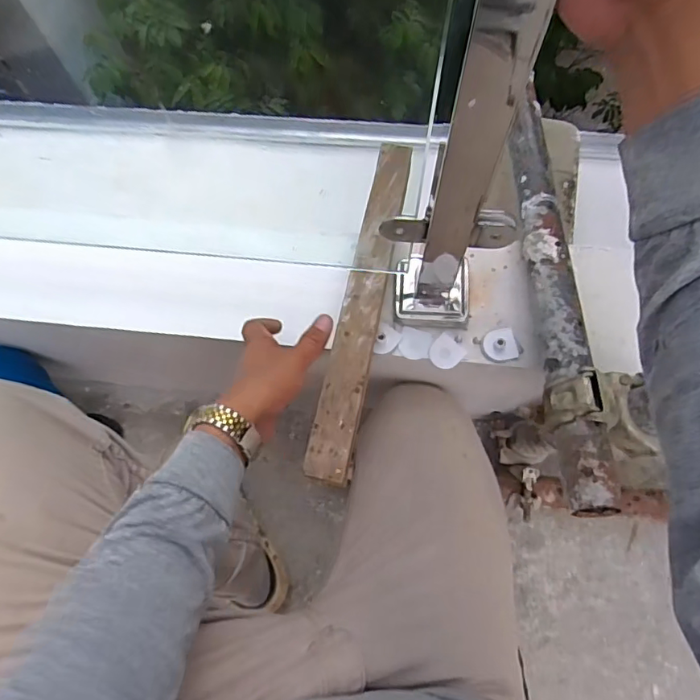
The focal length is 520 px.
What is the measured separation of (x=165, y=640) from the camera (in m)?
0.317

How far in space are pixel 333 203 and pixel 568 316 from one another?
0.709 meters

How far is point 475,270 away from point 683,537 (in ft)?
1.370

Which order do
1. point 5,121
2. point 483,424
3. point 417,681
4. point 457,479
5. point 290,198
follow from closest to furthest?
1. point 417,681
2. point 457,479
3. point 483,424
4. point 290,198
5. point 5,121

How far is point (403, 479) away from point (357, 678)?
0.204m

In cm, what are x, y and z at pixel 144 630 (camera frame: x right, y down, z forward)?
(-12.3, 16.8, 31.0)

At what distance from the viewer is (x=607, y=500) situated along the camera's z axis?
44.7 cm

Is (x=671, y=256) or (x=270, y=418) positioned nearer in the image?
(x=671, y=256)

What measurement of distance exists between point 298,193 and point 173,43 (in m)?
1.431

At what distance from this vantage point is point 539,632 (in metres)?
0.759

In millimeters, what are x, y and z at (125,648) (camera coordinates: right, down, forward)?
(-130, 172, 298)

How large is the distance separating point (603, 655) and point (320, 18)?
8.110 feet

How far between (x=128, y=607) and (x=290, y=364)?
216 mm

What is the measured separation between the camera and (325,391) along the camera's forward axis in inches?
20.50

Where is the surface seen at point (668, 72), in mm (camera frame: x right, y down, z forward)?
(135, -118, 218)

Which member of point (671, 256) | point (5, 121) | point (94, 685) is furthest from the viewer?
point (5, 121)

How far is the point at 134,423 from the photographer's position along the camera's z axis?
2.860 feet

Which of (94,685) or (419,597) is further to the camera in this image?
(419,597)

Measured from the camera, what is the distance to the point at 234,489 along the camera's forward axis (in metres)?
0.397

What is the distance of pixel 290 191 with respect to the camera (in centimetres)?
108.6

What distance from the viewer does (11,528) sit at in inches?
13.94

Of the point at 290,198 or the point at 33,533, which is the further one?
the point at 290,198

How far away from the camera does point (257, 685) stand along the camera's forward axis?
1.287ft
